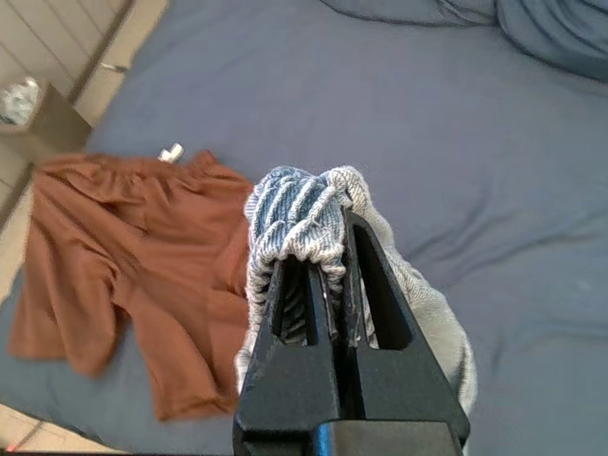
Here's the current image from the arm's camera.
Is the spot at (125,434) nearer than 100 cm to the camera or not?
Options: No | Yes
Yes

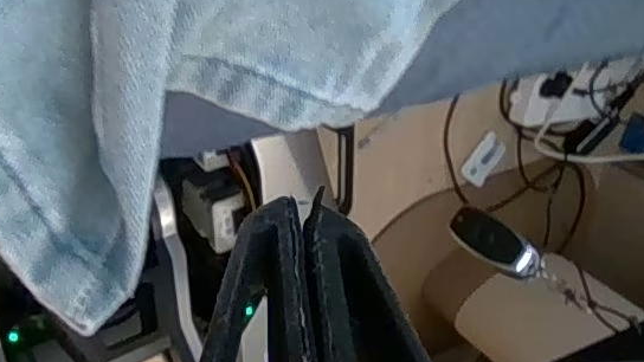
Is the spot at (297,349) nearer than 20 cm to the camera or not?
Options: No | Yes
Yes

